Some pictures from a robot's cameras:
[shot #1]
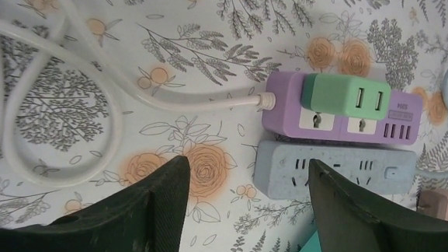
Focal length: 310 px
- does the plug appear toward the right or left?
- right
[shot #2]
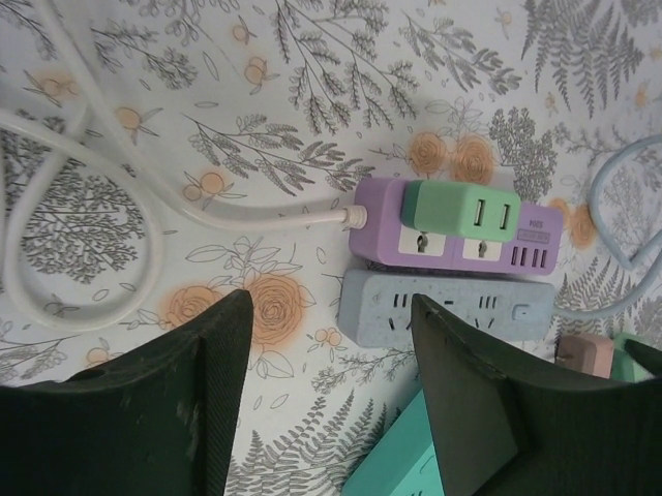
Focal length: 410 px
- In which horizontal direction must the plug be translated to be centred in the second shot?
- left
